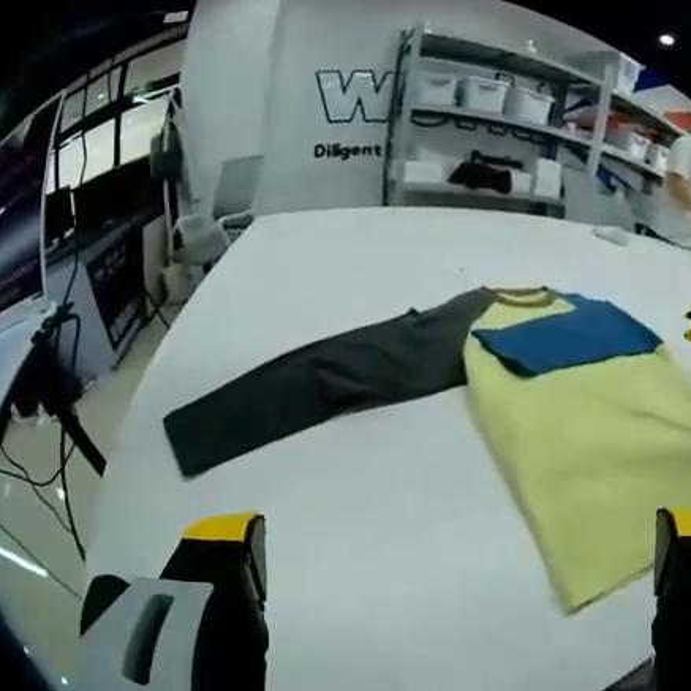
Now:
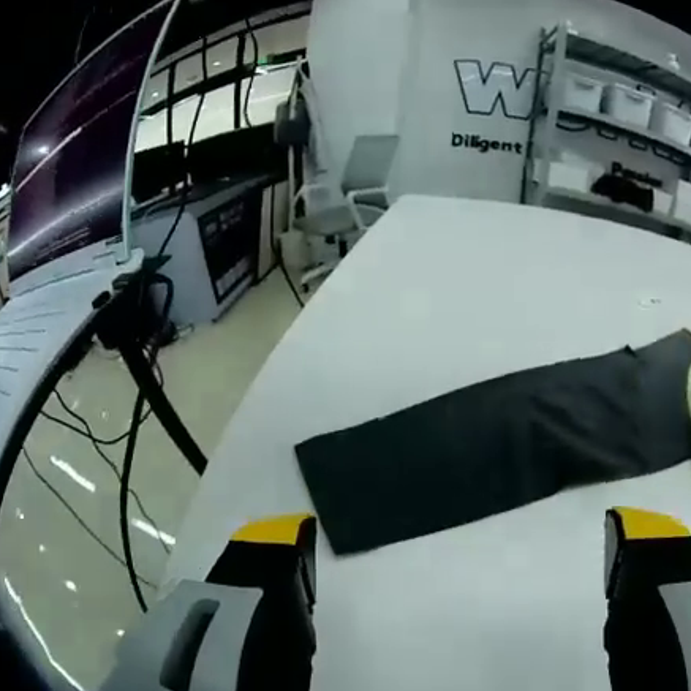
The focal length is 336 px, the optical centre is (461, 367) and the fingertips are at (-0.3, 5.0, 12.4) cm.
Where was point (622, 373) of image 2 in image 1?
[402, 330]
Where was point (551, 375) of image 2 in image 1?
[337, 341]
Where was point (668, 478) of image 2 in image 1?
[436, 403]
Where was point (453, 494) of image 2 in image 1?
[259, 429]
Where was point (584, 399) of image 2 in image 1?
[361, 354]
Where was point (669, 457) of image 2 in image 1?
[435, 387]
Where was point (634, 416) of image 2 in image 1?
[406, 360]
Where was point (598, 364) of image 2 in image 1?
[383, 327]
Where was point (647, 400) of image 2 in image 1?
[423, 347]
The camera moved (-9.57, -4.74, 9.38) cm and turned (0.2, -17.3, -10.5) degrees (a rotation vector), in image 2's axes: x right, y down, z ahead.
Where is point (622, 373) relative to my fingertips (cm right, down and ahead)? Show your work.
In image 1: (402, 330)
Lens distortion: too large to triangulate
Estimated depth ≈ 29.3 cm
Right of the camera ≈ 15.3 cm
Down from the camera ≈ 0.7 cm
From the fingertips = (right, down, depth) - fingertips = (15.3, 0.7, 29.3) - (-0.3, 5.0, 12.4) = (15.6, -4.3, 16.9) cm
Would the fingertips close on that exact spot? no
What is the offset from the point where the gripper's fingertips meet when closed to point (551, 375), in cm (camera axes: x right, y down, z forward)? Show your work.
In image 1: (337, 341)
Lens distortion: too large to triangulate
Estimated depth ≈ 28.4 cm
Right of the camera ≈ 7.8 cm
Down from the camera ≈ 0.7 cm
From the fingertips = (right, down, depth) - fingertips = (7.8, 0.7, 28.4) - (-0.3, 5.0, 12.4) = (8.1, -4.3, 16.0) cm
Would the fingertips close on that exact spot? no
